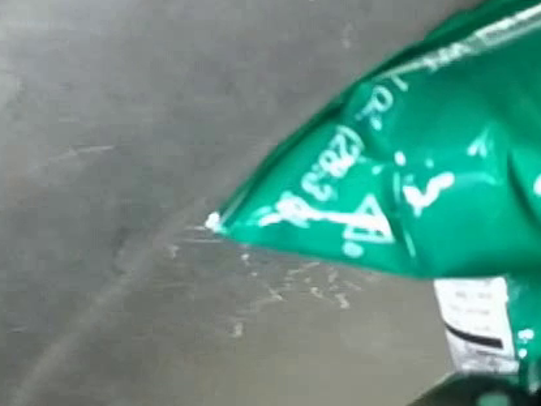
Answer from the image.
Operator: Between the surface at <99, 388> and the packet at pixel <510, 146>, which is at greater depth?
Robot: surface at <99, 388>
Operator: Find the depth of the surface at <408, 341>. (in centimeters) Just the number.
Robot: 29.8
